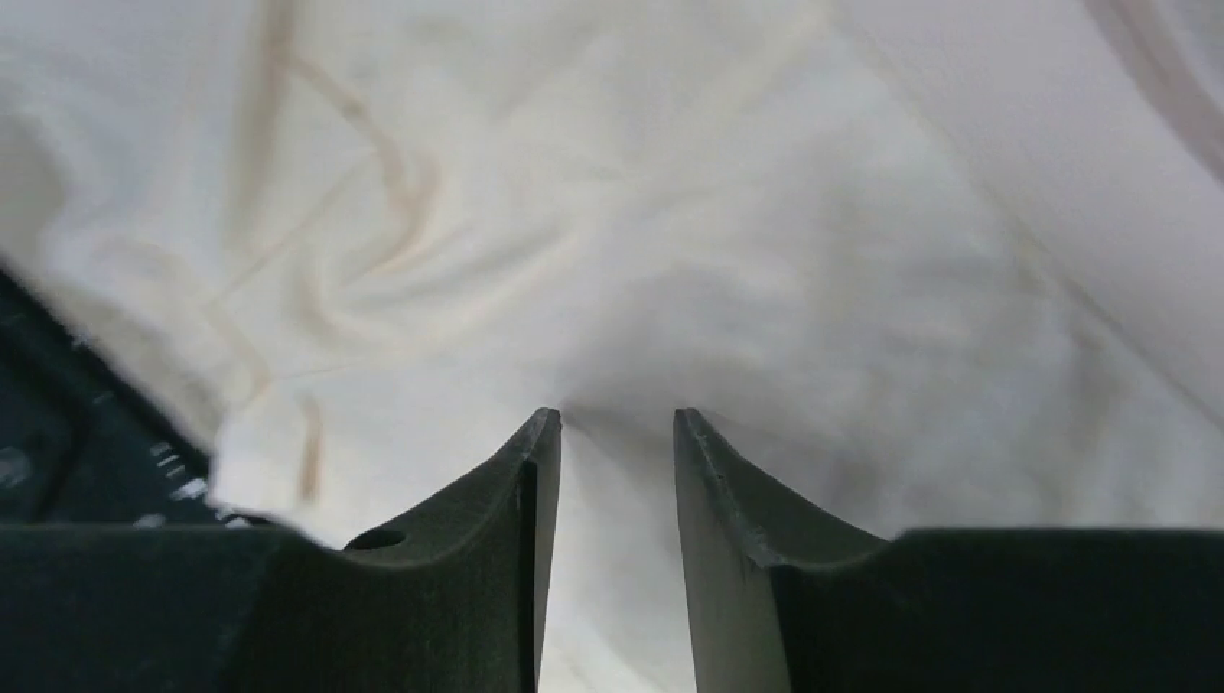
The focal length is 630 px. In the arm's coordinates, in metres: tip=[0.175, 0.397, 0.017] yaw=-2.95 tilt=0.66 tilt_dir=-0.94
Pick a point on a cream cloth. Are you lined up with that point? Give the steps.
Cream cloth: pixel (679, 246)
Where the gripper would land if it went straight down: (624, 412)
Gap right in the picture ≈ 0.013 m
Gap up in the picture ≈ 0.040 m
Picture right, in the arm's axes = (cos(yaw), sin(yaw)) = (cos(-2.95), sin(-2.95)) = (-0.982, -0.190)
Picture up, in the arm's axes = (-sin(yaw), cos(yaw)) = (0.190, -0.982)
Move = gap right × picture right + gap up × picture up = 0.013 × (-0.982, -0.190) + 0.040 × (0.190, -0.982) = (-0.005, -0.042) m
New position = tip + move = (0.175, 0.397) + (-0.005, -0.042) = (0.170, 0.355) m
Distance to move = √((-0.005)² + (-0.042)²) = 0.042 m
Lined up (within 0.02 m)? 0.042 ≥ 0.02, so no
